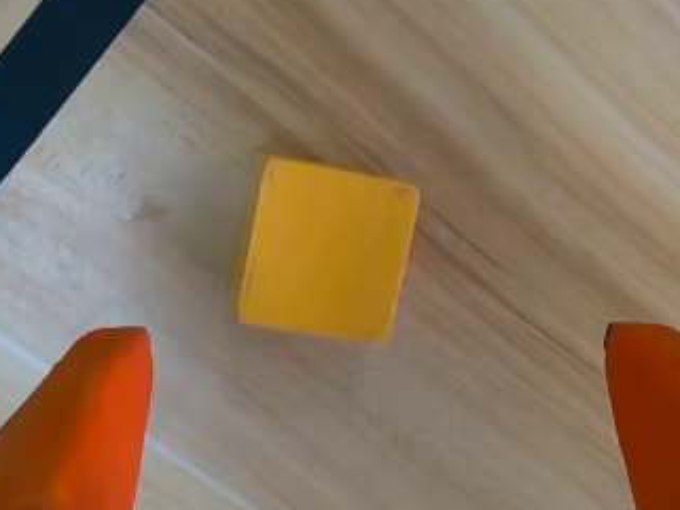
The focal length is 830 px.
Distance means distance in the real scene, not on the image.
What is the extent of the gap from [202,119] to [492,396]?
119mm

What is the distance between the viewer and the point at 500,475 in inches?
10.18

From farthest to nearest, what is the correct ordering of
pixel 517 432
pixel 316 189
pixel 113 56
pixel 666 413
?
pixel 517 432 > pixel 113 56 > pixel 316 189 > pixel 666 413

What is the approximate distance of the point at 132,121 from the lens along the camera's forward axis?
22.7 cm

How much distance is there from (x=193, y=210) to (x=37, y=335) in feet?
0.184

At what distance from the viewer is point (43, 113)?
22.3 centimetres

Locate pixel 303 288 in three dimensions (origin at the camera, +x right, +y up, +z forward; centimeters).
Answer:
(-0.9, -0.8, 20.1)

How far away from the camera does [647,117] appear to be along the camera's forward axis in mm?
248

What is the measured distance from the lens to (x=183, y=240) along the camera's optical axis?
233 millimetres

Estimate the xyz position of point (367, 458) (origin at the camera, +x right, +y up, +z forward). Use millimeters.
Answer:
(8, -62, 251)

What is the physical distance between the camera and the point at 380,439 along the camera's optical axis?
25.1 centimetres

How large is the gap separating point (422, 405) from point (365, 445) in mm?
21

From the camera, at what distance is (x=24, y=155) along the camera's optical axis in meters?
0.224

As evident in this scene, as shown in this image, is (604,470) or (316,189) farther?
(604,470)

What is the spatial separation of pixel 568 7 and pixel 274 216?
11.0cm

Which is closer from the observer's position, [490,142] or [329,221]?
[329,221]

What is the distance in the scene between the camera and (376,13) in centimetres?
23.2

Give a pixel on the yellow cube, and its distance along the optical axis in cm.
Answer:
[327,248], 20.1 cm
